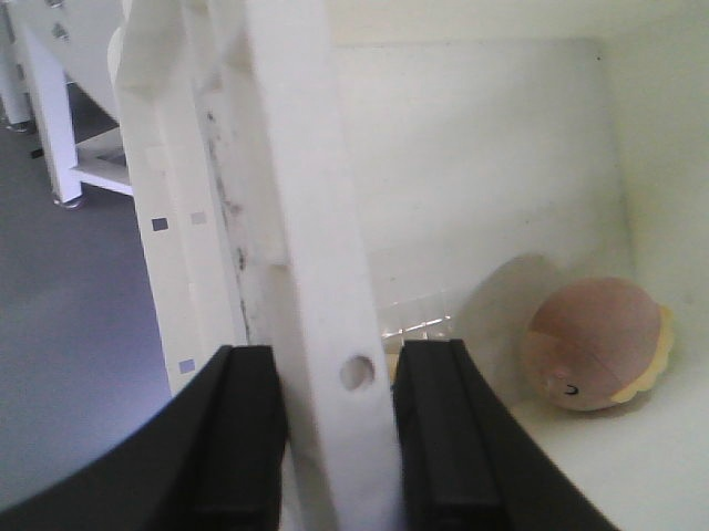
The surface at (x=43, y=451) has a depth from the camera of 40.8 inches.
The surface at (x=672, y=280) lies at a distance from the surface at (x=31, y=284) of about 41.7 inches.
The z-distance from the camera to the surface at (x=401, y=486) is 3.6 inches.
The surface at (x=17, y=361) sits 41.1 inches from the camera.
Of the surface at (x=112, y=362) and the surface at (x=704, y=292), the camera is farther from the surface at (x=112, y=362).
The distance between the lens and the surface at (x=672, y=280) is 16.1 inches.
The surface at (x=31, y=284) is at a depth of 41.5 inches.
